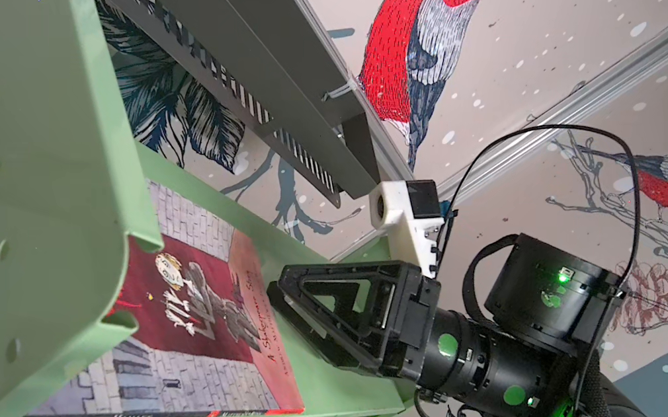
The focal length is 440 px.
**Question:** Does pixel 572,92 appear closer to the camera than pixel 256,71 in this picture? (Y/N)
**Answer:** N

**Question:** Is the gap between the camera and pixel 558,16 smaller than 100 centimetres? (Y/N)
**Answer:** Y

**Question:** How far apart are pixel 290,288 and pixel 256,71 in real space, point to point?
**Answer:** roughly 16.6 centimetres

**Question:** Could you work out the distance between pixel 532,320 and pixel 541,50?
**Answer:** roughly 59.9 centimetres

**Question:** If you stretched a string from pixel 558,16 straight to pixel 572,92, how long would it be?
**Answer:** roughly 20.4 centimetres

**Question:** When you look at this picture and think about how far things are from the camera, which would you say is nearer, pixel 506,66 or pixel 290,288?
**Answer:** pixel 290,288

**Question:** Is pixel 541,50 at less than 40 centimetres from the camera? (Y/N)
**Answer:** N

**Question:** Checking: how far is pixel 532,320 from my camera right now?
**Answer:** roughly 31.5 centimetres

